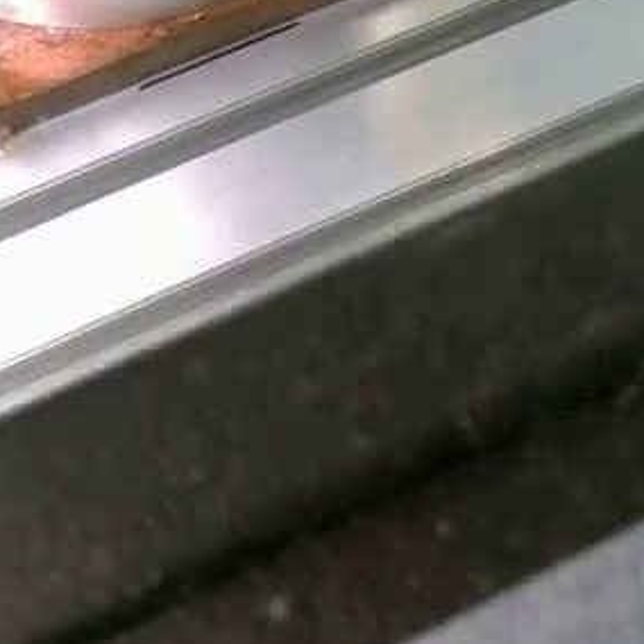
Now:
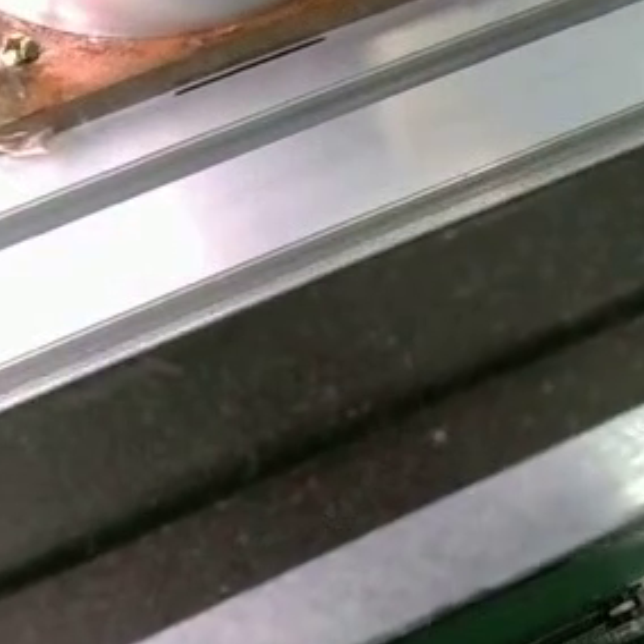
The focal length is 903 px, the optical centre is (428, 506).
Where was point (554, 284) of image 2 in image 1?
[451, 373]
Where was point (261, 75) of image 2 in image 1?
[233, 65]
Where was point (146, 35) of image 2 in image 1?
[106, 25]
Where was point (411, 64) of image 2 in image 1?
[393, 49]
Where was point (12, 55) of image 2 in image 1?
out of view
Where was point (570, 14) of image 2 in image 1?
out of view
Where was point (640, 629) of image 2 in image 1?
out of view
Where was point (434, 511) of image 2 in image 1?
out of view
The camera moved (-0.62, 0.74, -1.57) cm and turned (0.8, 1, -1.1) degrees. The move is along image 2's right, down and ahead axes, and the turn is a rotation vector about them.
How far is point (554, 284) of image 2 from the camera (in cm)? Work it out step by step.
In image 1: (451, 373)
Lens distortion: small
Without the rotation = (451, 373) rotated by (-0.8, -1, 1.1) degrees = (438, 386)
Disparity in x = 438 - 554 = -116 px
Pixels from centre = 438 - 428 = 10 px
Depth = (focal length · move right - pixels from centre · move ahead) / disparity = (903 · (-0.62) - 10 · (-1.57)) / (-116) = (-559.86 - (-15.7)) / (-116) = -544.16 / (-116) = 4.7 cm
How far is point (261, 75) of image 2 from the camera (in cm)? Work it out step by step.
In image 1: (233, 65)
Lens distortion: small
Without the rotation = (233, 65) rotated by (-0.8, -1, 1.1) degrees = (226, 75)
Disparity in x = 226 - 261 = -35 px
Pixels from centre = 226 - 428 = -202 px
Depth = (focal length · move right - pixels from centre · move ahead) / disparity = (903 · (-0.62) - (-202) · (-1.57)) / (-35) = (-559.86 - 317.14) / (-35) = -877 / (-35) = 25.1 cm
